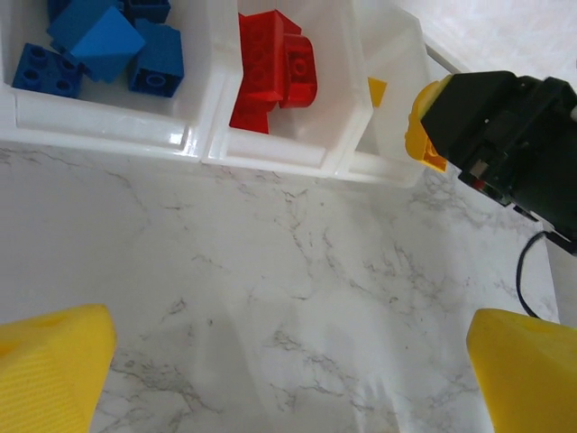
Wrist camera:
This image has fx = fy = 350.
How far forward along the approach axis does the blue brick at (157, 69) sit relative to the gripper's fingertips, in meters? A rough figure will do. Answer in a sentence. Looking down the gripper's axis, the fingertips are behind the blue brick at (157, 69) by 0.19 m.
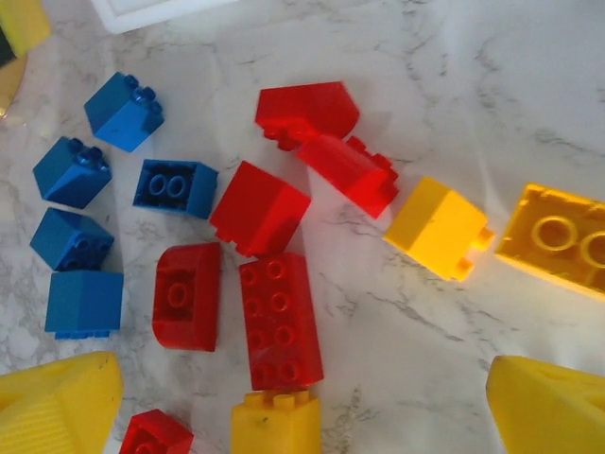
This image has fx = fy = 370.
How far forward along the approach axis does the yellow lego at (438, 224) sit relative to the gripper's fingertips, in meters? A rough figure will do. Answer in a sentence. Looking down the gripper's axis, the fingertips are behind the yellow lego at (438, 224) by 0.07 m.
